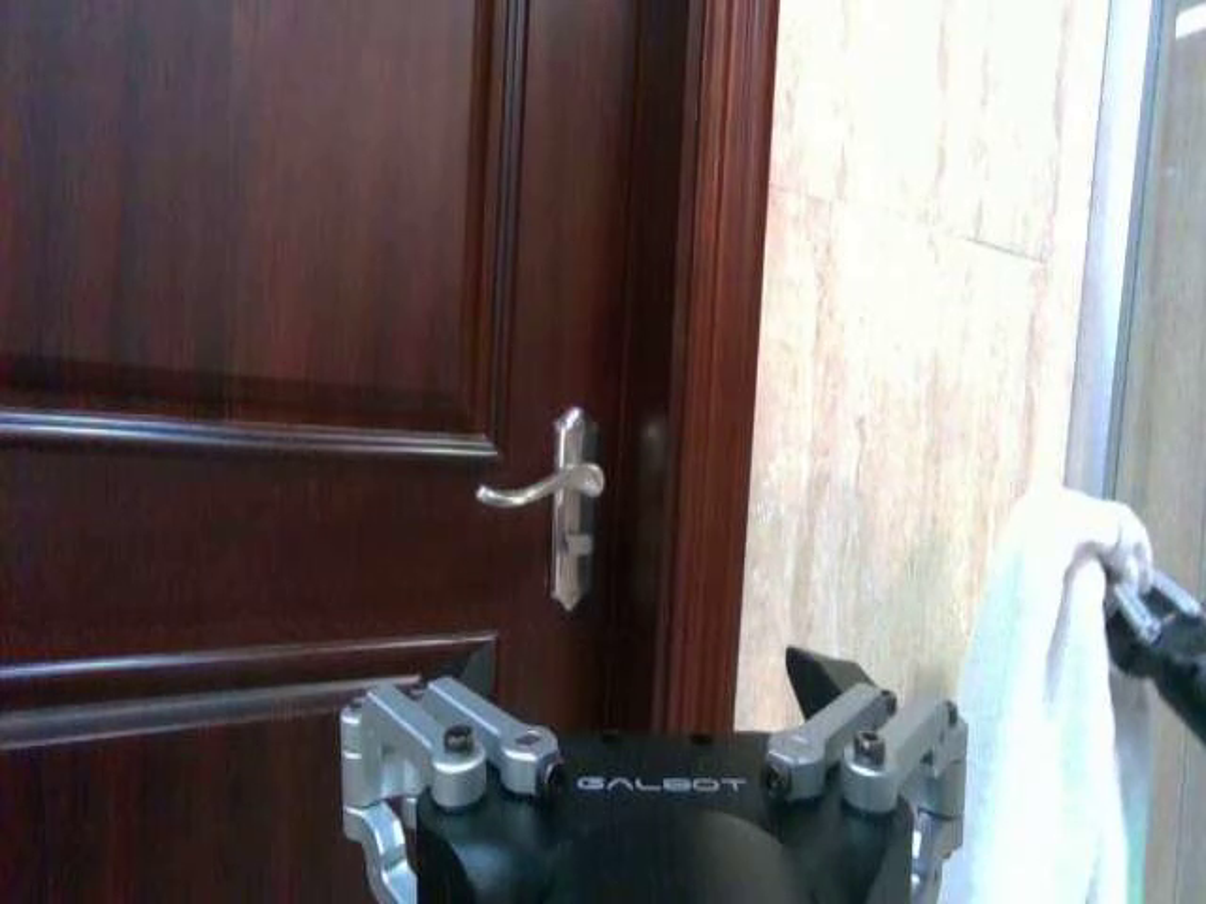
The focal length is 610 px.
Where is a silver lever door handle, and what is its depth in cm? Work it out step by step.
Location: (579, 479)
Endpoints: (477, 494), (604, 478)
Apparent size = √((604 - 477)² + (494 - 478)²) = 128 px
Actual size ≈ 11.6 cm
Distance from the camera = focal length × actual size / apparent size = 610 × 11.6 / 128 = 55.3 cm
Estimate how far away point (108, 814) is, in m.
0.472
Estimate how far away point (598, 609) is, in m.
0.612
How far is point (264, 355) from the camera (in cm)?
49.4
